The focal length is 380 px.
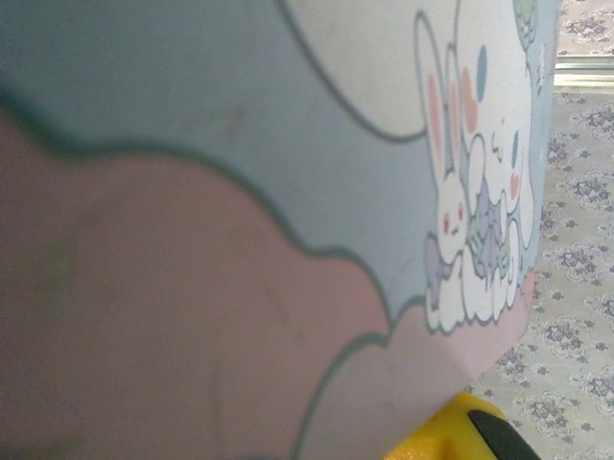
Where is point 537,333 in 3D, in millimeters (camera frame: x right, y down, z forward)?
(350, 160, 578)

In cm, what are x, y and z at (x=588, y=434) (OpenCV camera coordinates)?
(39.4, 29.1, 53.0)

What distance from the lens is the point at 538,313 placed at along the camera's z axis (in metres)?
0.58

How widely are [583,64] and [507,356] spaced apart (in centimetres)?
48.3

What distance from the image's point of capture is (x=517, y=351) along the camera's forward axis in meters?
0.58

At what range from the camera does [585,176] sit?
0.59 metres

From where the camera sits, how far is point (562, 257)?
584mm

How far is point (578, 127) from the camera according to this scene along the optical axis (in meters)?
0.61

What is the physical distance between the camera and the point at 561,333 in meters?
0.57

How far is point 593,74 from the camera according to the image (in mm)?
597

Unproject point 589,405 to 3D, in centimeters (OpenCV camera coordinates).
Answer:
(40.0, 25.3, 53.6)

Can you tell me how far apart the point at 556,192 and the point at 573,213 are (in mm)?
41

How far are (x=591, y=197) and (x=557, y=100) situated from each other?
177 mm

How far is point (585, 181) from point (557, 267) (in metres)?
0.15

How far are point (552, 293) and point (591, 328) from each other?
6.8 centimetres

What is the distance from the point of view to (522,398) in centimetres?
56.8

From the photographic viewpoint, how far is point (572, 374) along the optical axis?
55.1cm

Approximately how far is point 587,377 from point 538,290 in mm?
135
